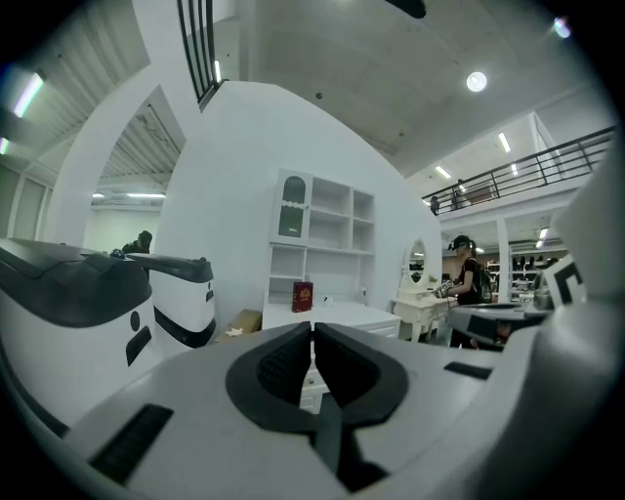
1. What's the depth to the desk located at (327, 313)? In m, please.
Roughly 1.075 m from the viewpoint.
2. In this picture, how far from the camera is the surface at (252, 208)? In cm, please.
About 133.1 cm from the camera.
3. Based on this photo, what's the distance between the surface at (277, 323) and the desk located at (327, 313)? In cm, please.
42.2 cm
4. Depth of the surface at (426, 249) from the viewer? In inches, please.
Maybe 76.6 in.
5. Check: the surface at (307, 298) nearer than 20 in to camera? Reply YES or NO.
NO
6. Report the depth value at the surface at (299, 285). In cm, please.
Depth: 108.2 cm.
